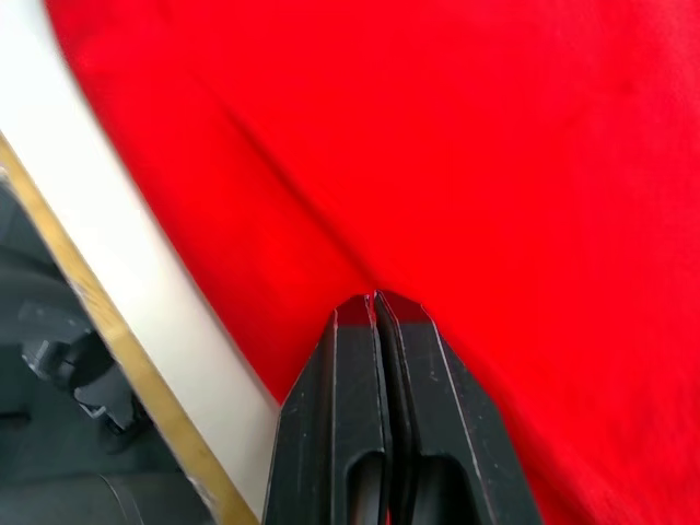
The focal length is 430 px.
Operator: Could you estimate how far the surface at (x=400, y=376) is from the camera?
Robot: It's 6.6 cm away.
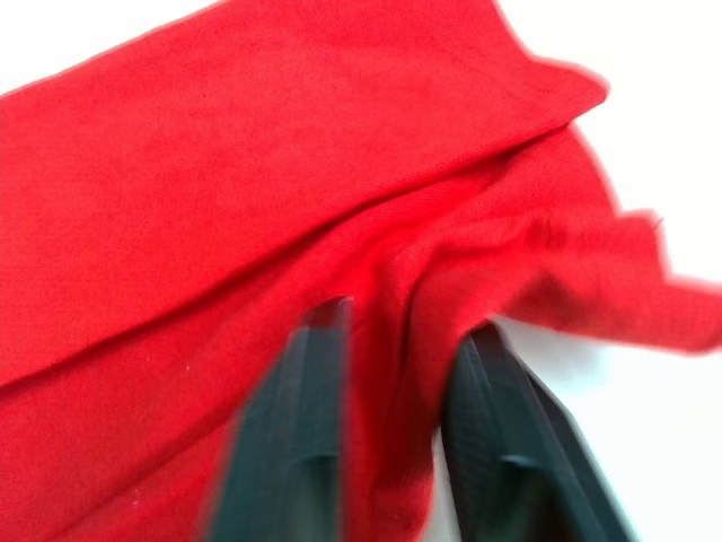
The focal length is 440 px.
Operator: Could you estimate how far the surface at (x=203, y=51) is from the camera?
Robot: It's 14.1 cm away.
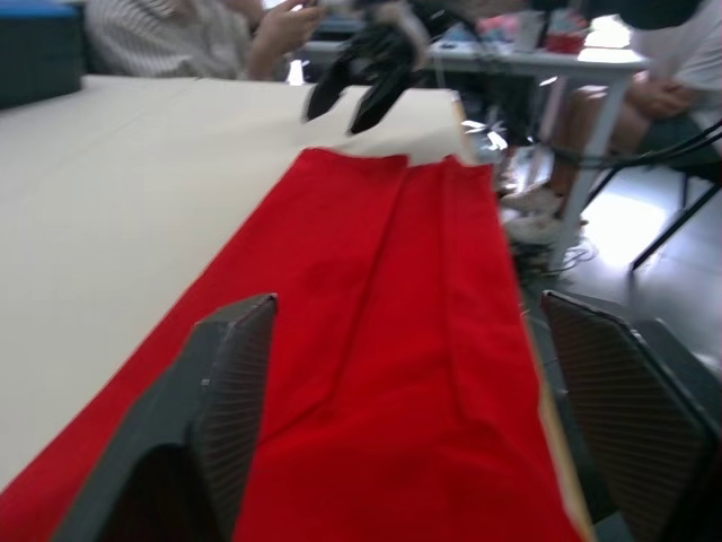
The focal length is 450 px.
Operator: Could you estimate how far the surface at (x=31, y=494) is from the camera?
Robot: It's 16.3 cm away.
